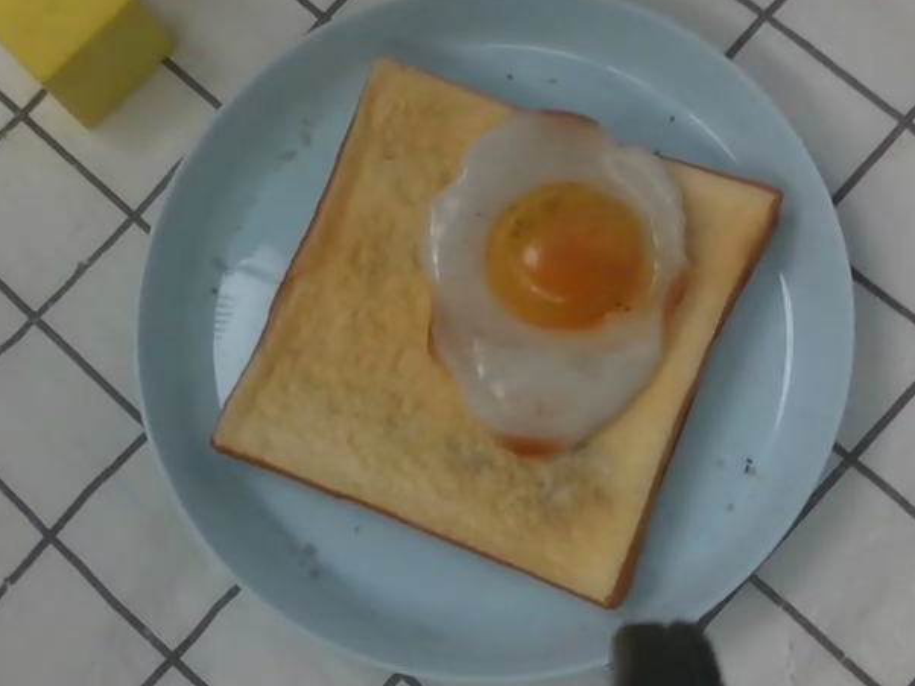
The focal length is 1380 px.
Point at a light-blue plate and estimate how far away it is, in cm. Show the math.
Location: (403, 600)
Edges: (172, 488), (814, 171)
Size in pixels = √((814 - 172)² + (488 - 171)²) = 716 px
Real size ≈ 18.7 cm
Depth = focal length × real size / size in pixels = 1380 × 18.7 / 716 = 36.0 cm
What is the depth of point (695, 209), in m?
0.36
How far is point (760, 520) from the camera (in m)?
0.35
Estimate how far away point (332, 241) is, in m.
0.37
